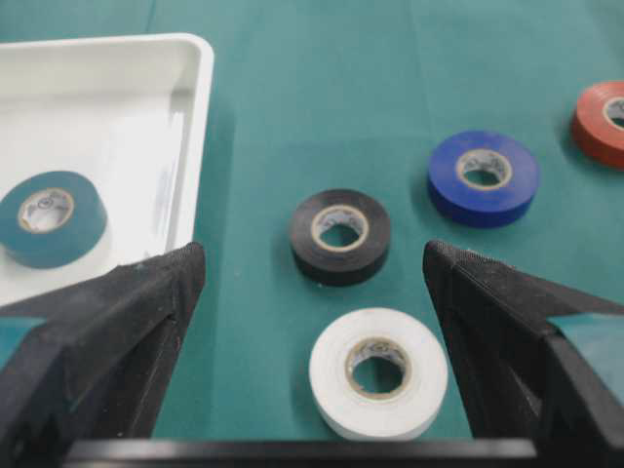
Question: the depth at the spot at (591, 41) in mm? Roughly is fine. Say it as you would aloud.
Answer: five hundred thirty-four millimetres

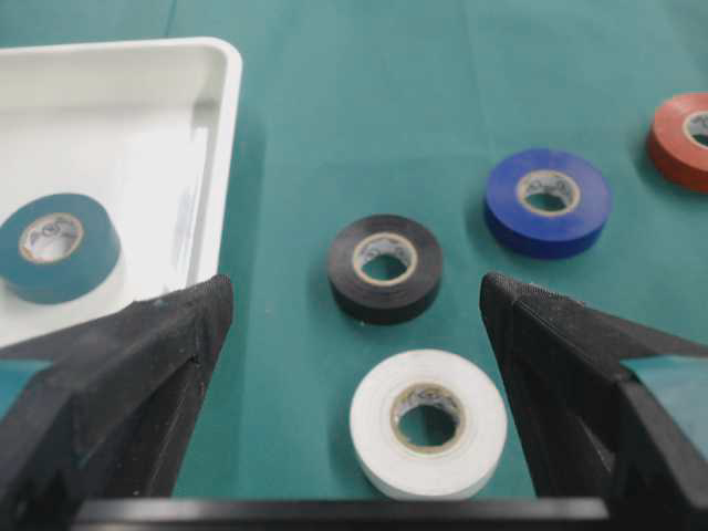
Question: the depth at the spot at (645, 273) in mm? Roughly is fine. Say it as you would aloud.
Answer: four hundred fifteen millimetres

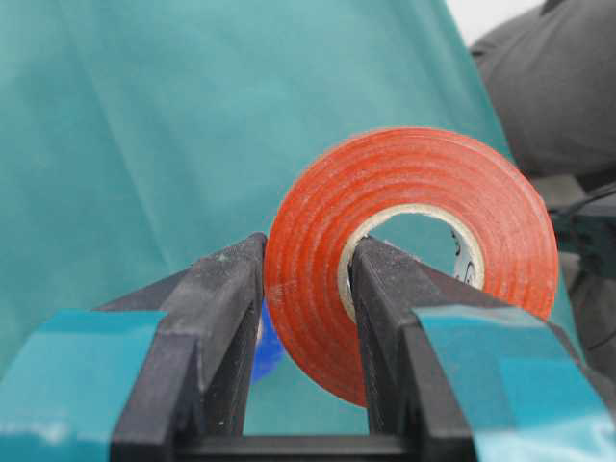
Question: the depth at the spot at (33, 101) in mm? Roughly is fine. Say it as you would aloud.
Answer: four hundred twenty-one millimetres

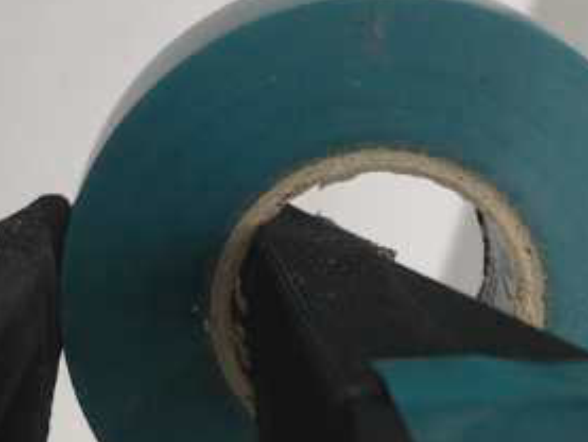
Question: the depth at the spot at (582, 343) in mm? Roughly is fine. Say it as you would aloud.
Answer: one hundred forty-five millimetres

